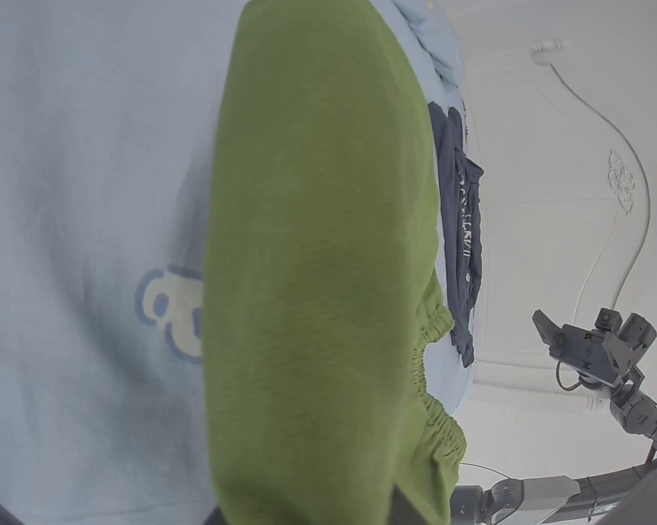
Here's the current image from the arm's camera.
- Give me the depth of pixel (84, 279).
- 2.4 inches
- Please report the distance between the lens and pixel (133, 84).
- 2.8 inches
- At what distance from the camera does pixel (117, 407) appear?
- 2.4 inches
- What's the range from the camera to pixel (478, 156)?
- 33.4 inches
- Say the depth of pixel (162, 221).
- 3.3 inches
